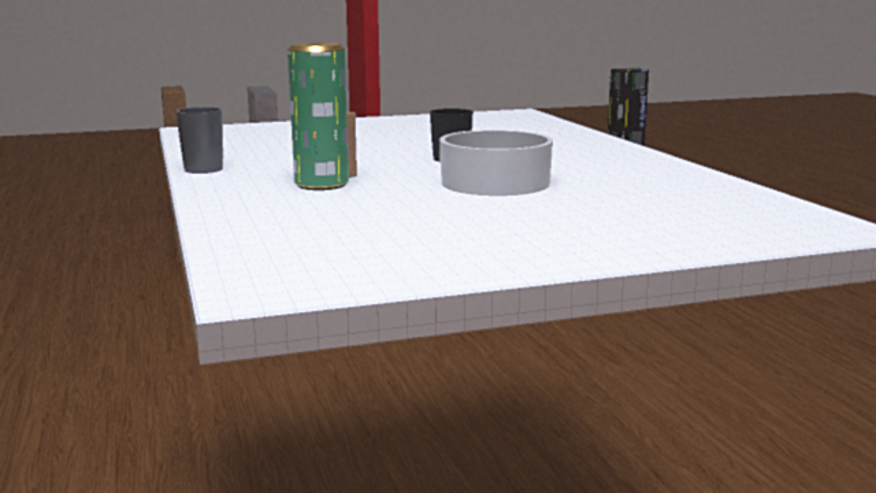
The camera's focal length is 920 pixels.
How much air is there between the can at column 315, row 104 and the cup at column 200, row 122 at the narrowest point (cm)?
Approx. 10.4 cm.
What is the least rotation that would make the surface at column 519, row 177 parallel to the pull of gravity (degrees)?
Approx. 3°.
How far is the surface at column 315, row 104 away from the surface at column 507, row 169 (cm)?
Approx. 18.5 cm.
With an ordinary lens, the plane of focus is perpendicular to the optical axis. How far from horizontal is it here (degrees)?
Approx. 73°.
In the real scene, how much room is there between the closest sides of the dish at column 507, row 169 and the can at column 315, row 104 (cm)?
Approx. 8.8 cm.
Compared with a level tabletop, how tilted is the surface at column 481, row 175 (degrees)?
Approx. 88°.
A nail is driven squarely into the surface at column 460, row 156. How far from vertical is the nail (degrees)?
Approx. 89°.
